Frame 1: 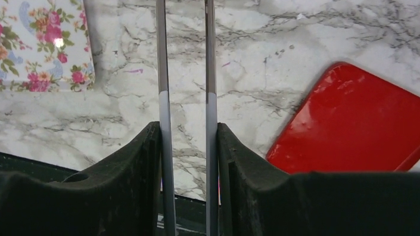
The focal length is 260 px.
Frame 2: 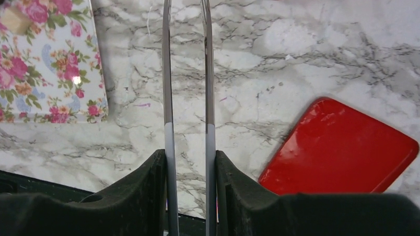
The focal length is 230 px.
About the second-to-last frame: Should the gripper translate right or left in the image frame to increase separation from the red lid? left
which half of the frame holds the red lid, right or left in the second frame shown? right
